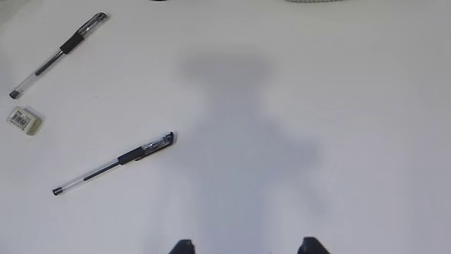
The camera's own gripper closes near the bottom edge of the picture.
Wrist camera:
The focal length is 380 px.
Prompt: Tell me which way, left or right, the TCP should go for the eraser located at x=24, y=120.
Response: Left.

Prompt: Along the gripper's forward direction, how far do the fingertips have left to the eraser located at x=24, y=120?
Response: 0.337 m.

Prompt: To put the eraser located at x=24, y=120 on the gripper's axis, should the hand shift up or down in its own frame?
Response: Down.

